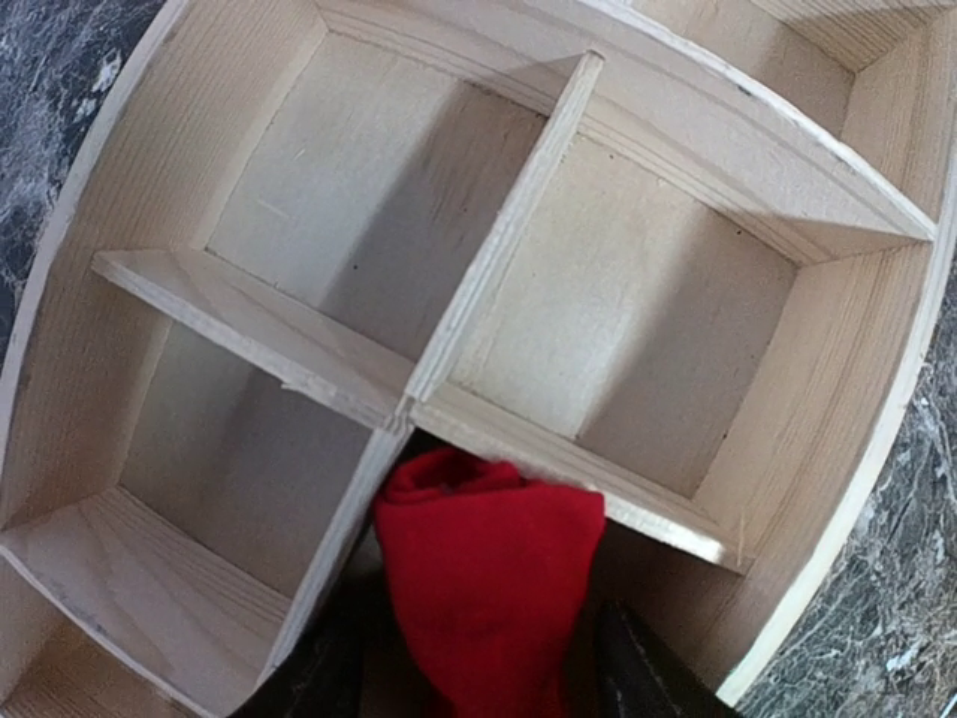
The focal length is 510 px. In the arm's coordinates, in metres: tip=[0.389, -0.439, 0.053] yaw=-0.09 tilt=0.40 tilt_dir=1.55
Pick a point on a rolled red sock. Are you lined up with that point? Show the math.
Rolled red sock: pixel (486, 585)
Spot straight below the gripper: (477, 629)
Offset right in the image ≈ 0.001 m
Offset up in the image ≈ 0.018 m
Image right, in the arm's axes = (cos(yaw), sin(yaw)) = (cos(-0.09), sin(-0.09)) = (0.996, -0.090)
Image up, in the arm's axes = (-sin(yaw), cos(yaw)) = (0.090, 0.996)
Move = offset right × image right + offset up × image up = 0.001 × (0.996, -0.090) + 0.018 × (0.090, 0.996) = (0.003, 0.018) m
Target = tip + move = (0.389, -0.439) + (0.003, 0.018) = (0.392, -0.421) m
Distance to move = √(0.003² + 0.018²) = 0.018 m
Lined up (within 0.02 m)? 0.018 < 0.02, so yes
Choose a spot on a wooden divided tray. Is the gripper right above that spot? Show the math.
Wooden divided tray: pixel (509, 238)
Spot straight below the gripper: (477, 629)
Offset right in the image ≈ 0.006 m
Offset up in the image ≈ 0.073 m
Image right, in the arm's axes = (cos(yaw), sin(yaw)) = (cos(-0.09), sin(-0.09)) = (0.996, -0.090)
Image up, in the arm's axes = (-sin(yaw), cos(yaw)) = (0.090, 0.996)
Move = offset right × image right + offset up × image up = 0.006 × (0.996, -0.090) + 0.073 × (0.090, 0.996) = (0.013, 0.072) m
Target = tip + move = (0.389, -0.439) + (0.013, 0.072) = (0.402, -0.367) m
Distance to move = √(0.013² + 0.072²) = 0.073 m
Lined up (within 0.02 m)? 0.073 ≥ 0.02, so no
